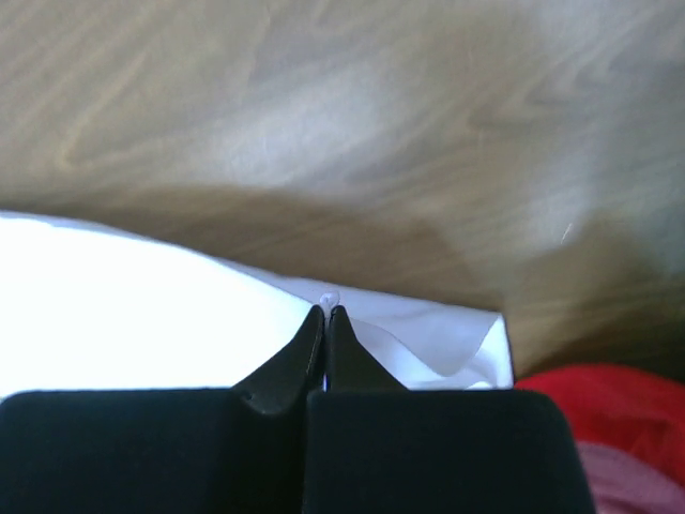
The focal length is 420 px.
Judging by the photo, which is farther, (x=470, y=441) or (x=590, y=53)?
(x=590, y=53)

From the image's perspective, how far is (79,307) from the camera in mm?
296

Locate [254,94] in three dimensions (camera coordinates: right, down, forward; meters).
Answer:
(-0.042, -0.076, 0.192)

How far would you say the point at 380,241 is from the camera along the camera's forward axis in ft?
0.67

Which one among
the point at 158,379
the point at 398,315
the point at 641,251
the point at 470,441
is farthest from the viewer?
the point at 158,379

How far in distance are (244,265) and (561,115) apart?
0.17 meters

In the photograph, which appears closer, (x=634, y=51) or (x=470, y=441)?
(x=470, y=441)

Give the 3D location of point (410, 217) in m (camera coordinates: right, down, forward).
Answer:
(0.030, -0.019, 0.194)

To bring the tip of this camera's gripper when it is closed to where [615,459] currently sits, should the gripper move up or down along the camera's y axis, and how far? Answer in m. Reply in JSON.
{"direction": "down", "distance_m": 0.061}

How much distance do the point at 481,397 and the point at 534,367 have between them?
0.20 meters

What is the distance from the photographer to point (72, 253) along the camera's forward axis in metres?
0.27

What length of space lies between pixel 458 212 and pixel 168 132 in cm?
15.1

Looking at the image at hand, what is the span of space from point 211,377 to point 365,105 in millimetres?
204

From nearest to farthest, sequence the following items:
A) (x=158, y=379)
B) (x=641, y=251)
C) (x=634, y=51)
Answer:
(x=634, y=51)
(x=641, y=251)
(x=158, y=379)

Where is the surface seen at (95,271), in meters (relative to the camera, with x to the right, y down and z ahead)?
(-0.165, 0.008, 0.275)

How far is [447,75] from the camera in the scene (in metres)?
0.17

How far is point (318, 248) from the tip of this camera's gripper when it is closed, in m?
0.07

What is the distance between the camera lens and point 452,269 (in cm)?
19.9

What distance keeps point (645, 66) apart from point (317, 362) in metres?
0.15

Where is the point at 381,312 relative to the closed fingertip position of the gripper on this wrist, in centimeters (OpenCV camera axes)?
(2.4, 0.7, 6.6)

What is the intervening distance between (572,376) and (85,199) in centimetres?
28.1

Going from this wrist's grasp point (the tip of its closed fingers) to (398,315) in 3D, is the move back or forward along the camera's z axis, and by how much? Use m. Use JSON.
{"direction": "forward", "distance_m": 0.065}

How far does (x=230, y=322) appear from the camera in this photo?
26.0 centimetres

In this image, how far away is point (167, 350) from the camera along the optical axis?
11.29 inches

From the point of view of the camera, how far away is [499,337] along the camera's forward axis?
20.2 cm

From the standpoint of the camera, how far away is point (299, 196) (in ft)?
0.68
